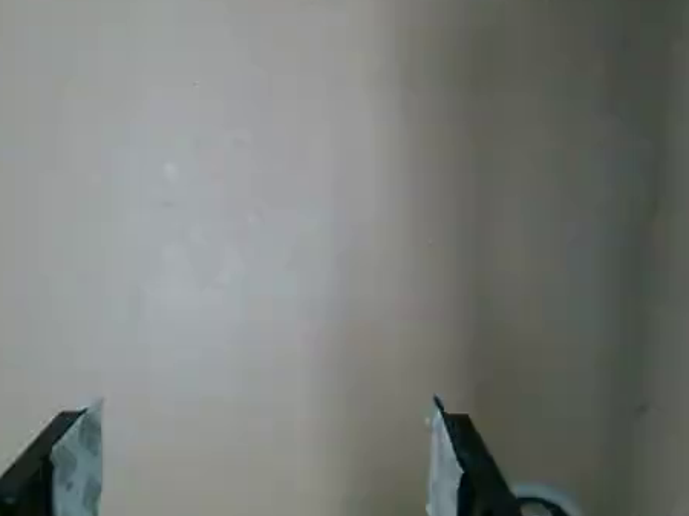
How far into the scene is the spot at pixel <398, 193>, counting from the camera? Roughly is fine. Tell me briefly. 52 cm from the camera.
How far away from the viewer does the spot at pixel <342, 109> sit? Roughly is fine. Tell me briefly. Somewhere near 50 cm.
what depth is the spot at pixel <512, 357> at
Roughly is fine. Tell me briefly. 57 cm from the camera.
Farther one, the spot at pixel <302, 19> or the spot at pixel <296, 308>? Tell me briefly. The spot at pixel <296, 308> lies farther out.
